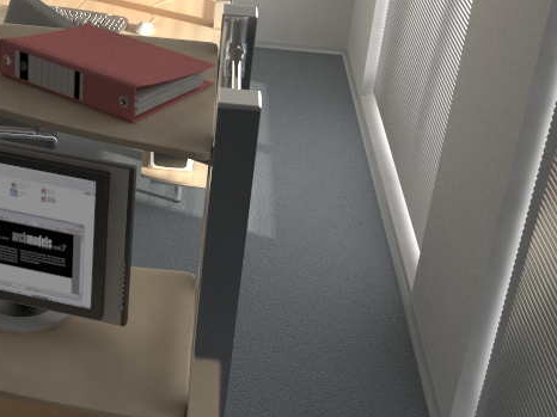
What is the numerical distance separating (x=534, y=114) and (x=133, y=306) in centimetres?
127

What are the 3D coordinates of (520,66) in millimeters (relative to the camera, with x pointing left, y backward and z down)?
(-678, -3018, -400)

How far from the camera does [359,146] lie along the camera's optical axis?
5.45 meters

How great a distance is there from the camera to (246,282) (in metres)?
4.19

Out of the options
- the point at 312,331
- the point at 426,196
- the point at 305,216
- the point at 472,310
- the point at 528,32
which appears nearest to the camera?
the point at 528,32

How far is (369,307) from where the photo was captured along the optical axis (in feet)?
13.6

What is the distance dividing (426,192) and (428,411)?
105 centimetres

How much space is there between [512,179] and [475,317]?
47 centimetres

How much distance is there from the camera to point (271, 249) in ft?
14.6

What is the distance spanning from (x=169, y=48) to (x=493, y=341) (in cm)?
160

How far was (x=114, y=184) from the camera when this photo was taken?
6.84 ft

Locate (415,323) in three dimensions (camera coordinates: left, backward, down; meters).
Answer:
(-0.51, -4.03, 0.43)

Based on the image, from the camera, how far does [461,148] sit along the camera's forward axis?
141 inches

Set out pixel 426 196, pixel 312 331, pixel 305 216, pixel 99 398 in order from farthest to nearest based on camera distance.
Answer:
pixel 305 216 → pixel 426 196 → pixel 312 331 → pixel 99 398

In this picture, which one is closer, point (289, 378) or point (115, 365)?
point (115, 365)

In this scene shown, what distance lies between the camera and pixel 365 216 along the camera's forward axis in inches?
189

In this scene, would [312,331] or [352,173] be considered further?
[352,173]

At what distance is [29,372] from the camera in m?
2.14

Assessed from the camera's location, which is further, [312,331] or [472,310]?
[312,331]

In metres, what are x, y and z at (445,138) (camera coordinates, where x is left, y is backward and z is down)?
(-0.60, -3.84, -0.25)

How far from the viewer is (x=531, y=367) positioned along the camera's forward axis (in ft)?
9.58

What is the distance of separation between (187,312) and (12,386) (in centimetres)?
46

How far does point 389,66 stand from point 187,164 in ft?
4.57
